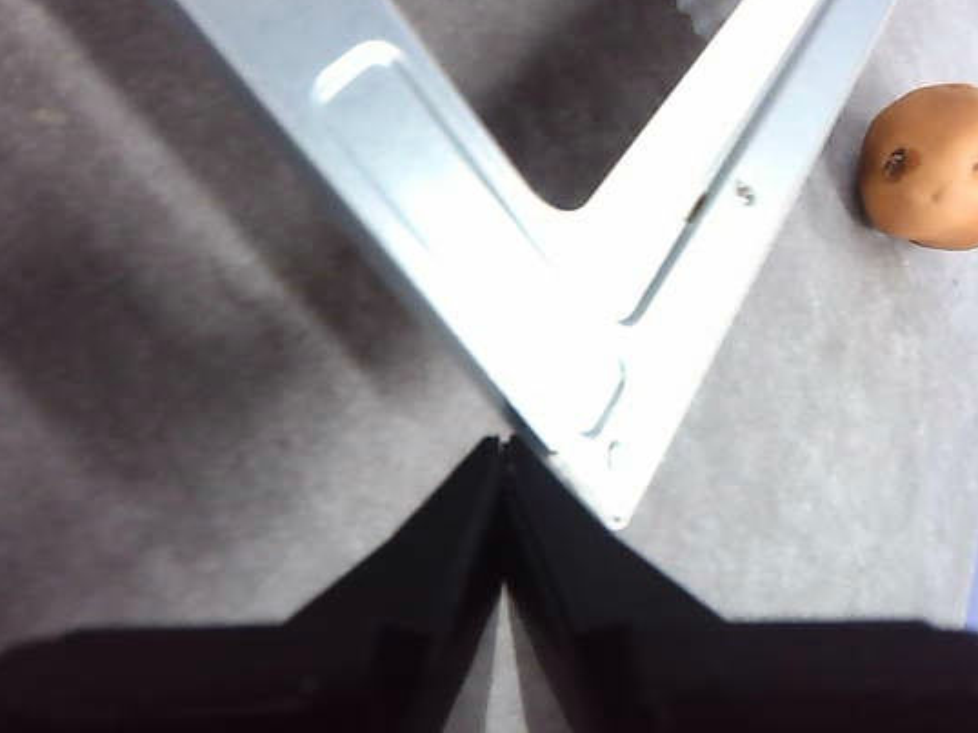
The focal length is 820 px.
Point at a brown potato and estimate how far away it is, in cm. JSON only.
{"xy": [953, 168], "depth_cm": 29.7}
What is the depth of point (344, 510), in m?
0.158
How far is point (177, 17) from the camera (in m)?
0.109
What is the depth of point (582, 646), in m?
0.068
